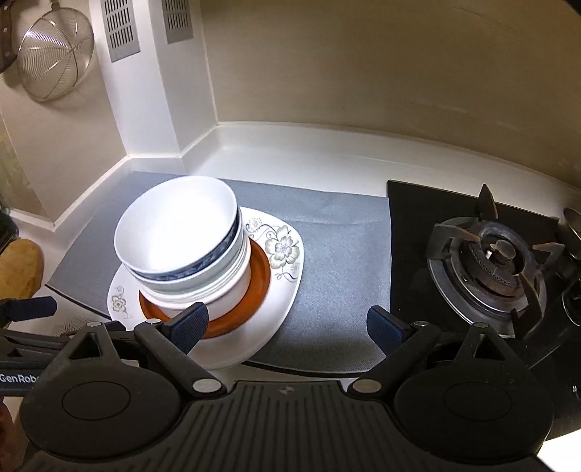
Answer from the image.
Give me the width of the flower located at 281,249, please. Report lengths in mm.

36 millimetres.

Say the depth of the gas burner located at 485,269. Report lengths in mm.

251 millimetres.

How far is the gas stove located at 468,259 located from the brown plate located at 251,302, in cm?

25.8 centimetres.

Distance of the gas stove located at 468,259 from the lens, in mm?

276 millimetres.

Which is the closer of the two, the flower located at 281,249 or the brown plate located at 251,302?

The brown plate.

